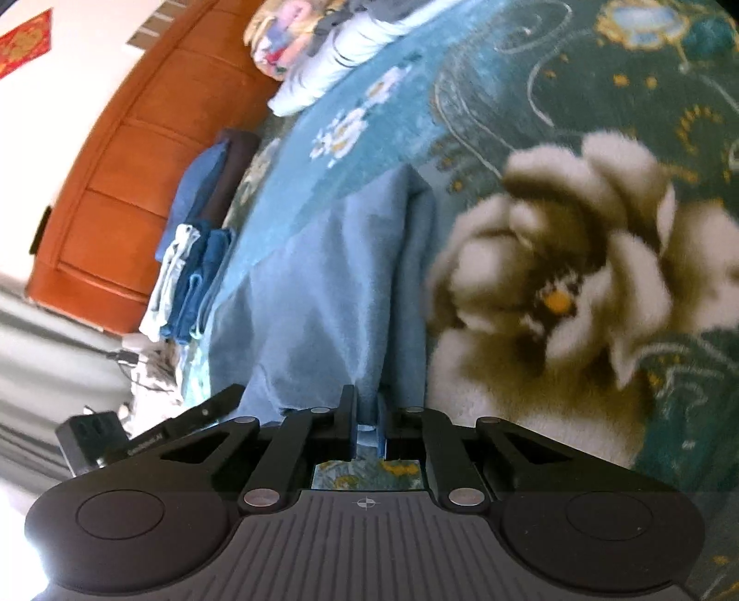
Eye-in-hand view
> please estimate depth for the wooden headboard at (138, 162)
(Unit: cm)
Looks like 90.4 centimetres.
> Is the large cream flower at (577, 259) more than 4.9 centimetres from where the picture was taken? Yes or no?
yes
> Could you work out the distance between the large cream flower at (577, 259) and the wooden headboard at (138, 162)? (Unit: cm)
About 126.4 centimetres.
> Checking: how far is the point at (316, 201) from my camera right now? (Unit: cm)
The camera is 38.4 centimetres from the point at (316, 201).
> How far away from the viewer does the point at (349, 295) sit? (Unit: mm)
Roughly 179 millimetres from the viewpoint.
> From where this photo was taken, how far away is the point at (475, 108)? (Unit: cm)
Somewhere near 20.1 centimetres.
